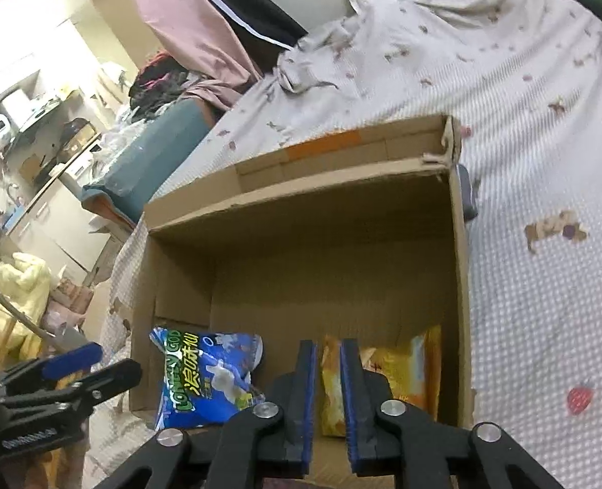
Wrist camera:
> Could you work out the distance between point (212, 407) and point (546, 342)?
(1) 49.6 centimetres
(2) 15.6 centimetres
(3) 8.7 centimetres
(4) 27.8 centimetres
4
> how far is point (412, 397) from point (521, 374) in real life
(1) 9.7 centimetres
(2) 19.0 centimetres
1
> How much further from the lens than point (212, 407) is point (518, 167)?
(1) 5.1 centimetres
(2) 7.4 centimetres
2
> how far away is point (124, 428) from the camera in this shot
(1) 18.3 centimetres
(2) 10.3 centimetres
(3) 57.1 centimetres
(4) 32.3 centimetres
4
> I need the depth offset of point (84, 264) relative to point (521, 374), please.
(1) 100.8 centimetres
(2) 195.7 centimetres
2
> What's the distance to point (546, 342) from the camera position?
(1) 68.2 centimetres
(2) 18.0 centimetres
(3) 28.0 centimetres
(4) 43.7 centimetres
2
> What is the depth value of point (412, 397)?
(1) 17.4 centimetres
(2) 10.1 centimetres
1
